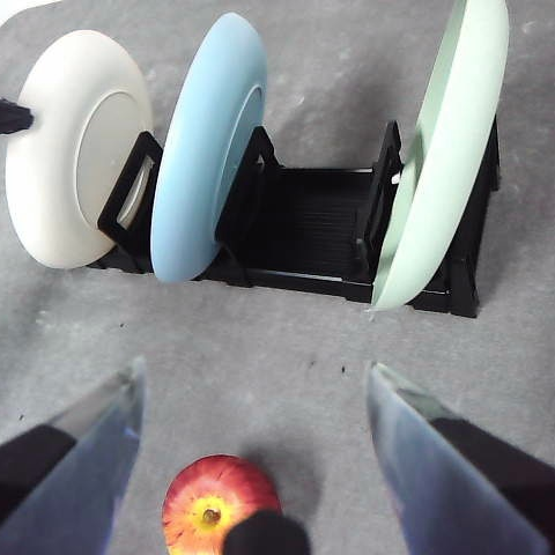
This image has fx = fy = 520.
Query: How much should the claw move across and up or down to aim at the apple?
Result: The offset is 0.023 m to the left and 0.160 m down.
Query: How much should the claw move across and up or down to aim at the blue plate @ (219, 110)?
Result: The offset is 0.022 m to the left and 0.052 m up.
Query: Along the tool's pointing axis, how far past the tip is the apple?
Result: Something like 0.130 m.
